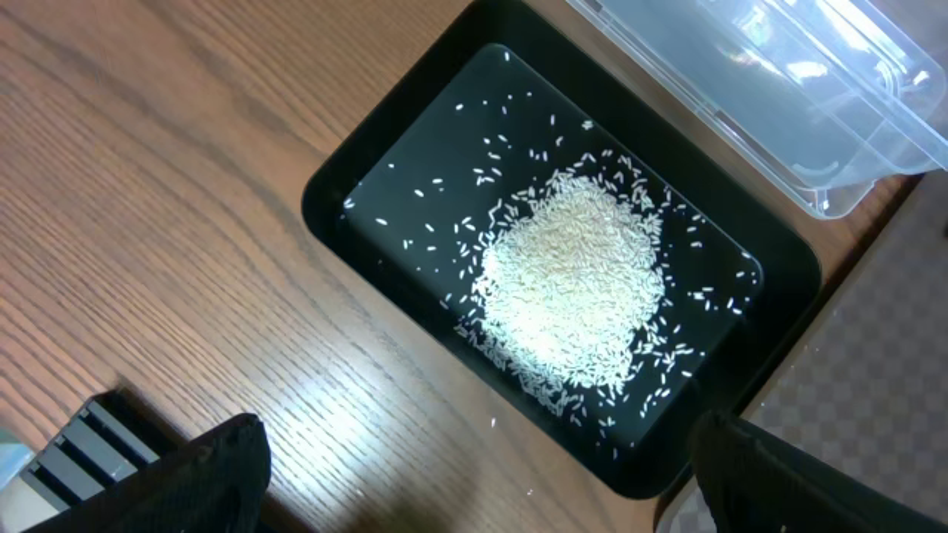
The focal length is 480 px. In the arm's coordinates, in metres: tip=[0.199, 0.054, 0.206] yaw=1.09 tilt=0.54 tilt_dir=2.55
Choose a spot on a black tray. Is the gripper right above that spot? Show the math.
Black tray: at (498, 52)
Going straight down, the gripper lands at: (453, 346)
Offset right in the image ≈ 0.028 m
Offset up in the image ≈ 0.196 m
Image right, in the arm's axes = (cos(yaw), sin(yaw)) = (cos(1.09), sin(1.09)) = (0.462, 0.887)
Image up, in the arm's axes = (-sin(yaw), cos(yaw)) = (-0.887, 0.462)
Move = offset right × image right + offset up × image up = 0.028 × (0.462, 0.887) + 0.196 × (-0.887, 0.462) = (-0.161, 0.115) m
New position = tip + move = (0.199, 0.054) + (-0.161, 0.115) = (0.038, 0.169) m
Length of the move = √((-0.161)² + 0.115²) = 0.198 m
Lined up (within 0.02 m)? 0.198 ≥ 0.02, so no
